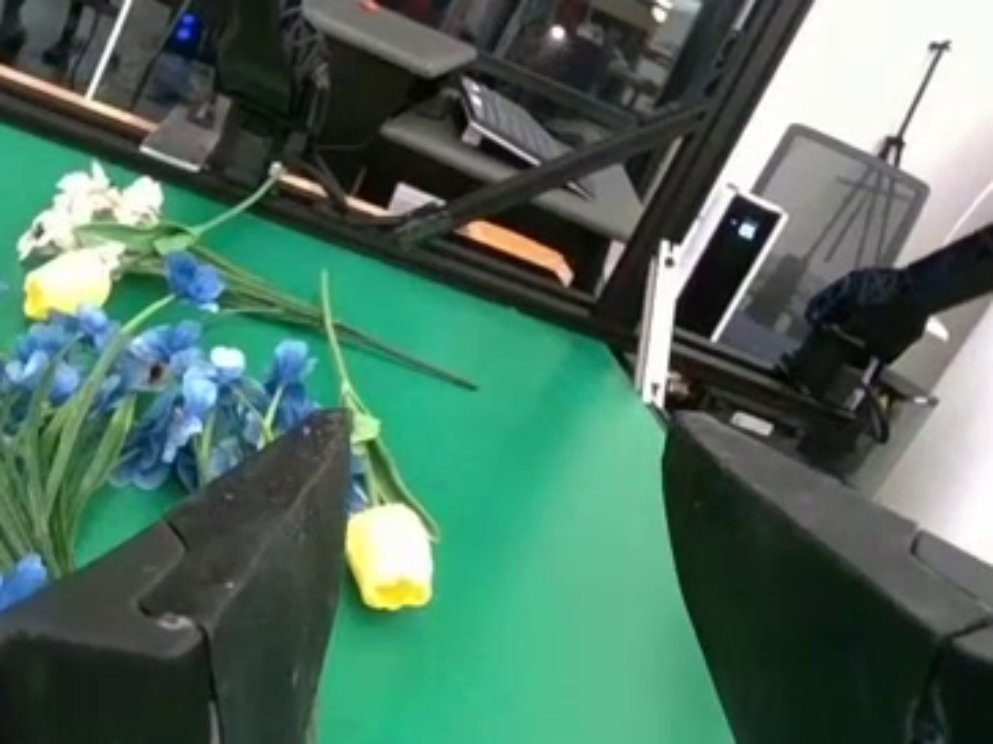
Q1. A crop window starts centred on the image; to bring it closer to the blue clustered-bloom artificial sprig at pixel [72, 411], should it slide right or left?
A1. Left.

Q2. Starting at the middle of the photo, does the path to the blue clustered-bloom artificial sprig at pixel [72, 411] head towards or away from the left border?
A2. Towards.

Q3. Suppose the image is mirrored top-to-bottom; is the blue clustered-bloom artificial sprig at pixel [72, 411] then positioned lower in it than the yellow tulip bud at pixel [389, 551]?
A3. Yes.

